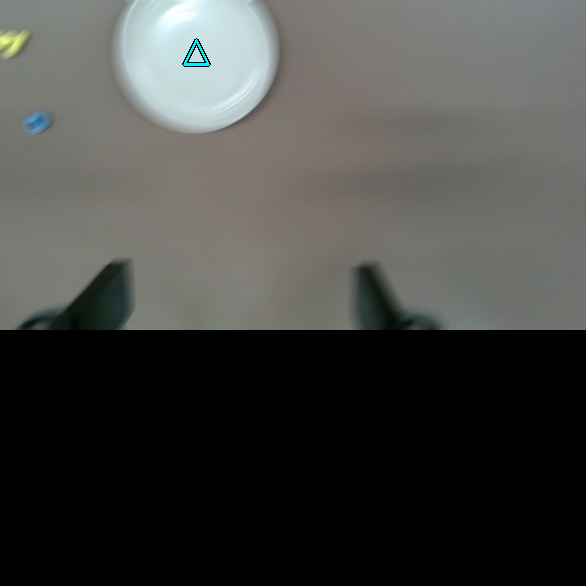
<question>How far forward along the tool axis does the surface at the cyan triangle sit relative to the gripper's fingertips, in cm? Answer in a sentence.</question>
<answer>The approach depth from the fingertips to the surface at the cyan triangle is about 36.2 cm.</answer>
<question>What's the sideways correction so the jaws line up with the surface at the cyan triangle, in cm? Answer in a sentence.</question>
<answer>In the left-right direction, the surface at the cyan triangle is displaced from the claw by 8.4 cm to the left.</answer>
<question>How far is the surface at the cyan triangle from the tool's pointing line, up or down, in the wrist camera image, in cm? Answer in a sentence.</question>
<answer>In the end effector frame, the vertical misalignment between the approach axis and the surface at the cyan triangle is 12.5 cm up.</answer>
